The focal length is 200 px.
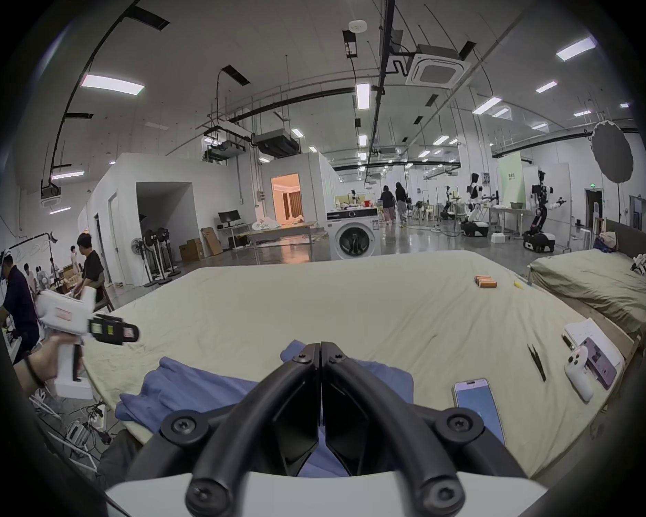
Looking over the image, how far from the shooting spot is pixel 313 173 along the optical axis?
6838 millimetres

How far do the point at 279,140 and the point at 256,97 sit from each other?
2.092 meters

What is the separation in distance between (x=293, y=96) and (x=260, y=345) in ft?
25.448

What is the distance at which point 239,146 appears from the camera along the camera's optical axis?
18.810 ft

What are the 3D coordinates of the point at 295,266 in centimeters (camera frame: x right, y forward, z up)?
(-16.7, 118.3, -4.8)

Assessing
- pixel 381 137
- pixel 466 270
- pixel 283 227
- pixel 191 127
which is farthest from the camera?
pixel 381 137

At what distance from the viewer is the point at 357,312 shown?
587 mm

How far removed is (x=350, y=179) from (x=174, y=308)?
9.326m

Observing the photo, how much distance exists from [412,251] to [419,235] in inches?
67.36

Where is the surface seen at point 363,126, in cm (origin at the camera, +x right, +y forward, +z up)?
(199.3, 811.0, 651.9)

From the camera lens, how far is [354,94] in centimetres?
580.8

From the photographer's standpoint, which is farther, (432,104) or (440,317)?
(432,104)

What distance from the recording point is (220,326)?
575mm

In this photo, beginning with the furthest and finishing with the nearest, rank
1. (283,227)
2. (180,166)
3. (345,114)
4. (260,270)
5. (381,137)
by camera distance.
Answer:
(381,137), (345,114), (180,166), (283,227), (260,270)

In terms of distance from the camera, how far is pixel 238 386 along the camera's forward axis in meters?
0.330

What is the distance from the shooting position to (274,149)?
585.0 cm

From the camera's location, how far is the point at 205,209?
5.328 meters

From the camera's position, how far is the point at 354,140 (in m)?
8.360

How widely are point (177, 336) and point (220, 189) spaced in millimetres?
6802

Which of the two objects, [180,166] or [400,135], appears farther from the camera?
[400,135]

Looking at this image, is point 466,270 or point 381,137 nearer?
point 466,270

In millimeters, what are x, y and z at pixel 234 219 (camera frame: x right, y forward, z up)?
(-3011, 6169, 1340)

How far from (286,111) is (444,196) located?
24.709ft
